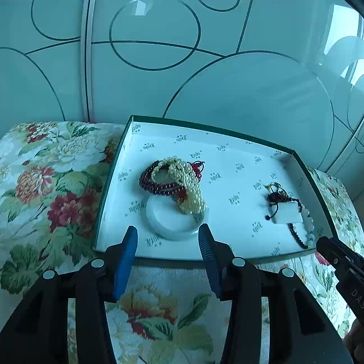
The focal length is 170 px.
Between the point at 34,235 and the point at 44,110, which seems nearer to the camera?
the point at 34,235

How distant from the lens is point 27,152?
7.78 inches

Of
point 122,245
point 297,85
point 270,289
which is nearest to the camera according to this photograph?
point 270,289

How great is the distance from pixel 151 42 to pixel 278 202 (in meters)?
0.324

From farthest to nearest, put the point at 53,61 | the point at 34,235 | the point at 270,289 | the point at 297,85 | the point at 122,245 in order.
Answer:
the point at 297,85, the point at 53,61, the point at 34,235, the point at 122,245, the point at 270,289

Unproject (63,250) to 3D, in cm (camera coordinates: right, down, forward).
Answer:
(-11.6, 6.8, 13.1)

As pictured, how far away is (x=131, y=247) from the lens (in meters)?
0.097

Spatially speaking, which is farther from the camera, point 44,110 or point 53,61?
point 44,110

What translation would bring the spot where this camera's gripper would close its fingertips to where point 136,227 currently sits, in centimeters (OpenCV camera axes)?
(-3.5, 0.8, 3.9)

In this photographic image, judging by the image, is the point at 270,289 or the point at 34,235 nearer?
the point at 270,289

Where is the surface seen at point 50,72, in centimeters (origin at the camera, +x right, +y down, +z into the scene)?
(-25.8, -22.8, 21.4)

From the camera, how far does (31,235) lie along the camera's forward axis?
0.414 ft

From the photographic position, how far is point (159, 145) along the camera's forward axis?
0.868 feet

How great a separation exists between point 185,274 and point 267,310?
0.351 ft

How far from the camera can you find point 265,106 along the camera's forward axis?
0.304 meters

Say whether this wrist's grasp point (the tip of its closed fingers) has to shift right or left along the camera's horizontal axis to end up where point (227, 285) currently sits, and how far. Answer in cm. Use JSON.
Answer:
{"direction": "right", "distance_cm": 3.2}

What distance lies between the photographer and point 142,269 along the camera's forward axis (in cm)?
14.2

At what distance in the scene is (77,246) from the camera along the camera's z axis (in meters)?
0.139

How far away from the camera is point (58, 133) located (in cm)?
24.2

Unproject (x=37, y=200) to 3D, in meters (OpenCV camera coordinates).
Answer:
(-0.177, 0.021, 0.155)

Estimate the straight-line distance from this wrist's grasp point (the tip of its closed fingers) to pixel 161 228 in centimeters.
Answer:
4.1

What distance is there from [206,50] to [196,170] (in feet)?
0.695

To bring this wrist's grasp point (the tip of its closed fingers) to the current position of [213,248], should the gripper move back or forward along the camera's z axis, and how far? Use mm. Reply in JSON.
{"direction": "back", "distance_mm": 37}

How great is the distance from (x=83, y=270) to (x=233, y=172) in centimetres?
24.3

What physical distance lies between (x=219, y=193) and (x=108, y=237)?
148 millimetres

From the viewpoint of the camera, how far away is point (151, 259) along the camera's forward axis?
0.120 m

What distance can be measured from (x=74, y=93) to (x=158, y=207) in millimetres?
292
